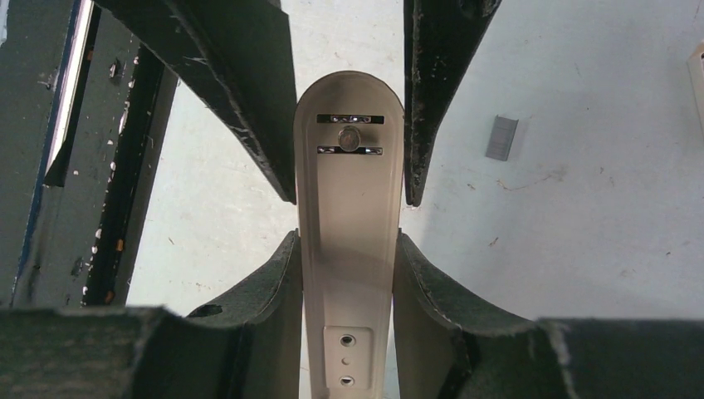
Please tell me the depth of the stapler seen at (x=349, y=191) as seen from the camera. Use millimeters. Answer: About 131 mm
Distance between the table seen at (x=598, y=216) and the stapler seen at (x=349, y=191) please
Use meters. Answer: About 0.170 m
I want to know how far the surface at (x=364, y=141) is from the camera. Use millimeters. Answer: About 125 mm
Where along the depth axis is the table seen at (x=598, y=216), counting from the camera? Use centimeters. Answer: About 21.3 cm
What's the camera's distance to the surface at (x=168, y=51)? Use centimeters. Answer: About 8.2 cm
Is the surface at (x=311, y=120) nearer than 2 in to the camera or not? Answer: Nope
